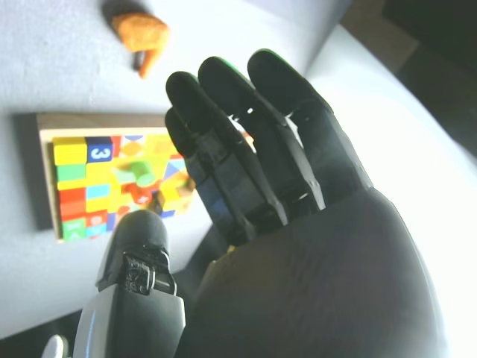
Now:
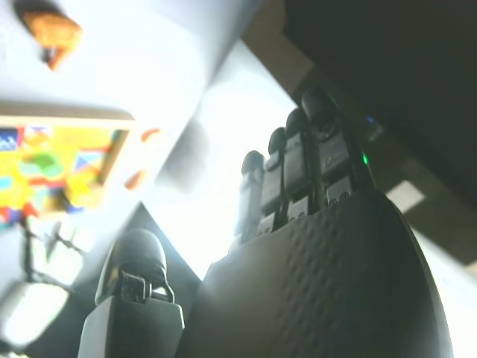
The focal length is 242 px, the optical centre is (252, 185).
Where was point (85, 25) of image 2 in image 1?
[172, 25]
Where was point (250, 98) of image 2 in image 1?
[350, 91]
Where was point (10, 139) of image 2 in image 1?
[106, 150]
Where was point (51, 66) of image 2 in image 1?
[141, 74]
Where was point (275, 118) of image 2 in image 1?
[382, 113]
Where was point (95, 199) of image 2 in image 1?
[184, 205]
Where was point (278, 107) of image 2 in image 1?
[387, 100]
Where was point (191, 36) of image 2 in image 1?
[283, 25]
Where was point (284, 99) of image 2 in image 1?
[396, 89]
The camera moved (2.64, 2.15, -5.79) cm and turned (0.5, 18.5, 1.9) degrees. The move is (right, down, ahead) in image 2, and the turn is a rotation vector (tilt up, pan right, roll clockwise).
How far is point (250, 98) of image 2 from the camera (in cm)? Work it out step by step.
Same point in image 1: (350, 91)
Lens distortion: small
Corrected for the turn = (350, 91) rotated by (-0.5, -18.5, -1.9) degrees = (264, 98)
Disparity in x = 264 - 250 = 14 px
Pixels from centre = 264 - 252 = 12 px
Depth = (focal length * move right - pixels from centre * move ahead) / disparity = (242 * 2.64 - 12 * (-5.79)) / 14 = (638.88 - (-69.48)) / 14 = 708.36 / 14 = 50.6 cm
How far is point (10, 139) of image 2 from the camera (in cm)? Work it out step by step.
Same point in image 1: (106, 150)
Lens distortion: too large to triangulate
Estimated depth: about 26.8 cm
